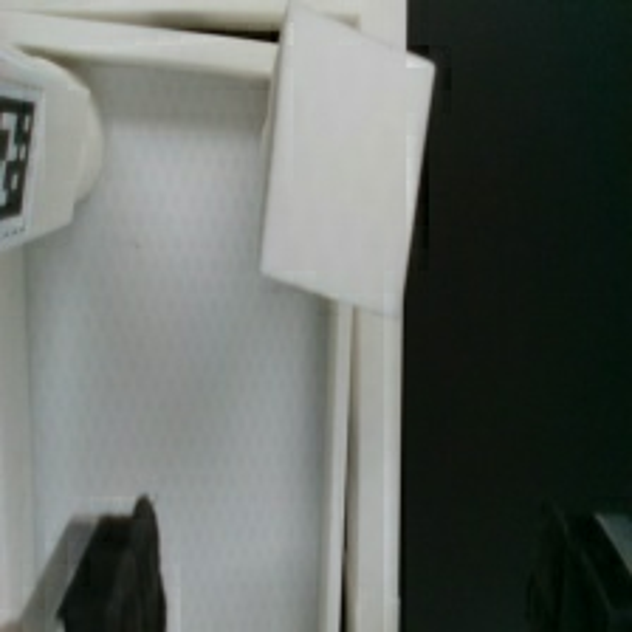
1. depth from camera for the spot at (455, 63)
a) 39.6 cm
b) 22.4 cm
b)
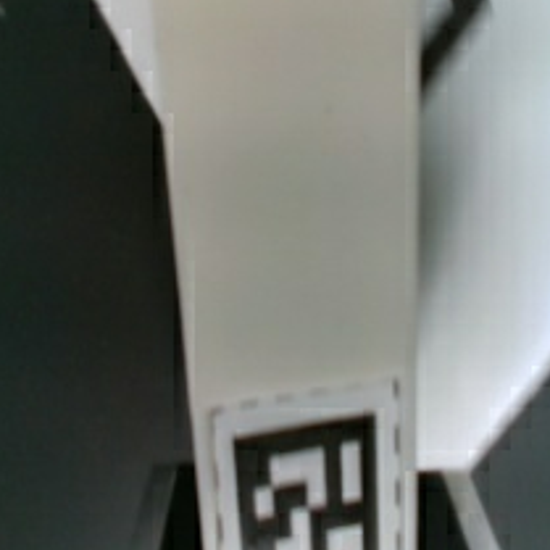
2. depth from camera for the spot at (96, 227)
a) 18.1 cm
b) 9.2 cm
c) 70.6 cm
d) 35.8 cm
b)
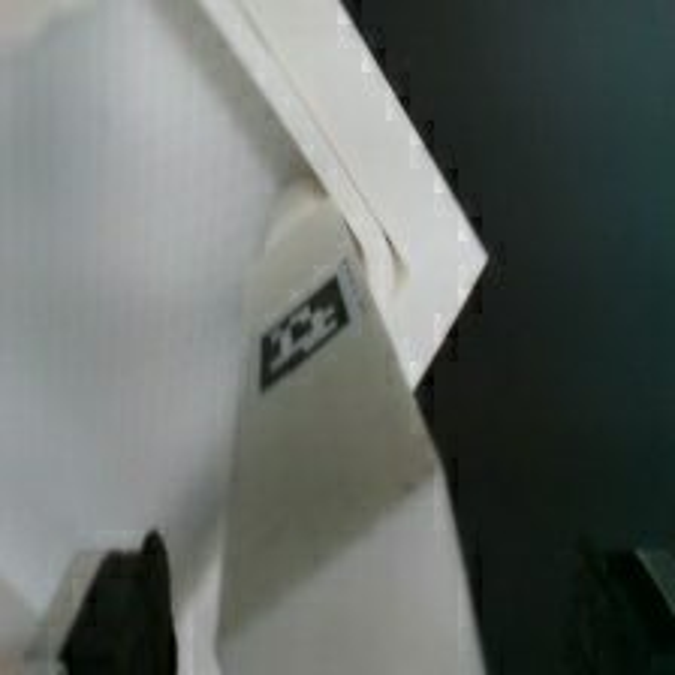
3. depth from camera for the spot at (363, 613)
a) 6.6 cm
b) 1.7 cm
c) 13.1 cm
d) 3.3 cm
a)
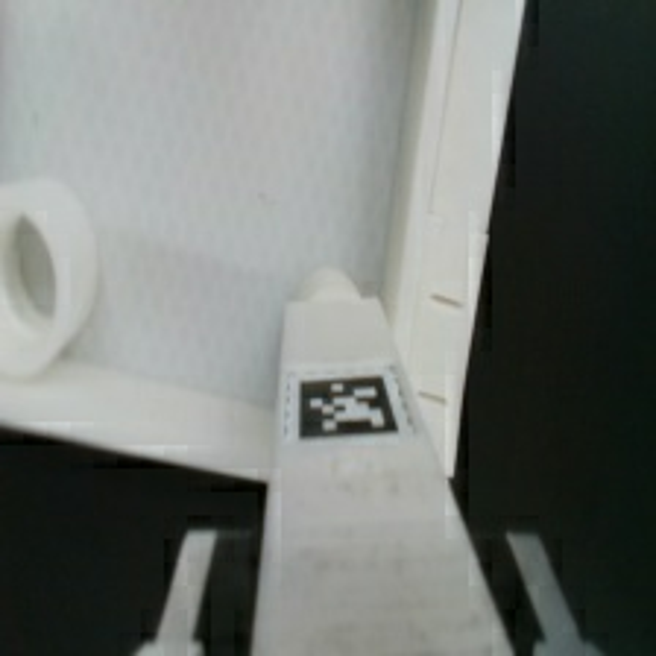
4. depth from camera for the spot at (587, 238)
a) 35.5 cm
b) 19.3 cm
b)
